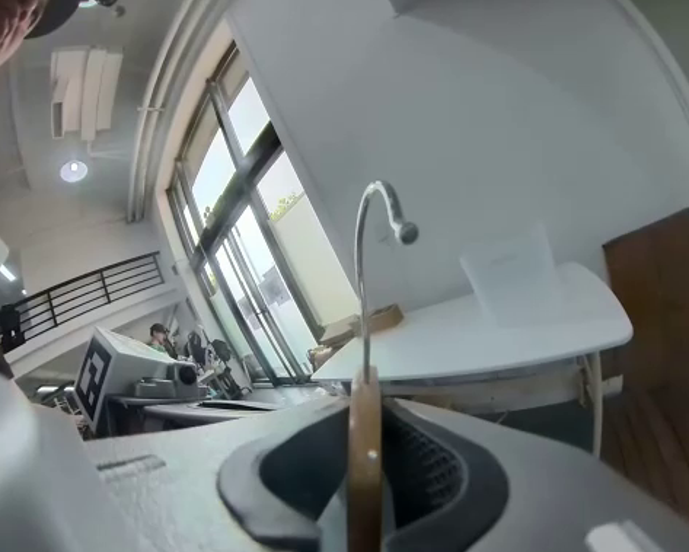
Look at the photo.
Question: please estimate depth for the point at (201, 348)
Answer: 143.8 inches

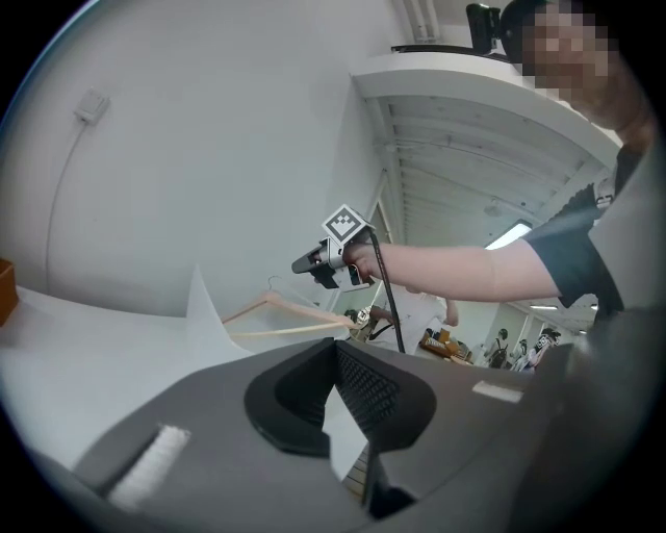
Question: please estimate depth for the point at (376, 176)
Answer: 69.8 inches

